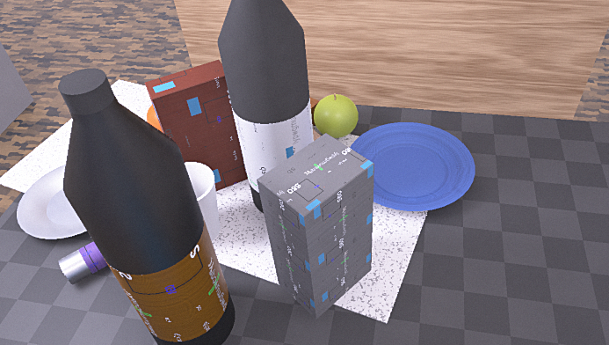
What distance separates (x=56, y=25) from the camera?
255.4cm

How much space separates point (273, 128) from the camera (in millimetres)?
526

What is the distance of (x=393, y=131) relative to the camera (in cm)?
71.2

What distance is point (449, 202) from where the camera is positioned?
60.2 centimetres

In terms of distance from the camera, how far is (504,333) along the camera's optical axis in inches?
19.70

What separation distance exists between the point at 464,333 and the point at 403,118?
0.35 meters

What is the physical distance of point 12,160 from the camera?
1814mm

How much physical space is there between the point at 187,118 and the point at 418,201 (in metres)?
0.30

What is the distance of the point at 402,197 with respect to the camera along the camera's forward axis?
0.63 m

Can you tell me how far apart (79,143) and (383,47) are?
84.0 centimetres

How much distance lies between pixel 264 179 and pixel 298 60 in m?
0.13

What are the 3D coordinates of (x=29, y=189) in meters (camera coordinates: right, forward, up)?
(-0.376, 0.683, -0.023)

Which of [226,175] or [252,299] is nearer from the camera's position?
[252,299]

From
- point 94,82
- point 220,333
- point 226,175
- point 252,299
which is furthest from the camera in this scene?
point 226,175

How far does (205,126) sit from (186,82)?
60mm

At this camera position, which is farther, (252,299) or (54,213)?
(54,213)

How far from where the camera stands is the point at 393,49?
1066 millimetres

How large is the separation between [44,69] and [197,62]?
4.610 ft

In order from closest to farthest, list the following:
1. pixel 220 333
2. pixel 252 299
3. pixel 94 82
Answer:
pixel 94 82 < pixel 220 333 < pixel 252 299

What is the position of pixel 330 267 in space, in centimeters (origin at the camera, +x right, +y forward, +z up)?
(2.6, 48.9, -9.5)

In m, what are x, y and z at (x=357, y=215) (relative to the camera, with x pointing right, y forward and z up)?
(0.051, 0.472, -0.041)

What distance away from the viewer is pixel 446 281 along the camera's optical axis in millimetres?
549

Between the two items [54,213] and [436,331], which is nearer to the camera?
[436,331]
